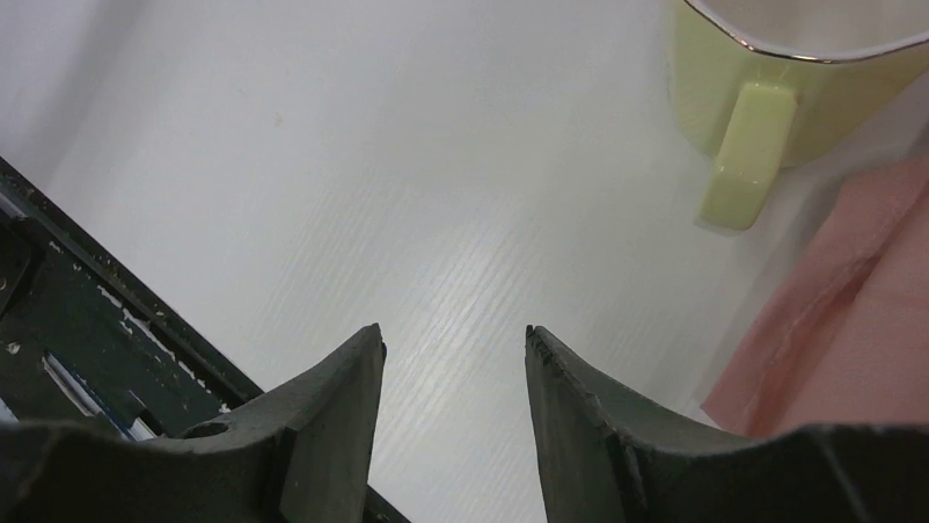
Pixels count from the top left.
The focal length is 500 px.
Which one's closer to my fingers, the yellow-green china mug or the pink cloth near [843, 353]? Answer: yellow-green china mug
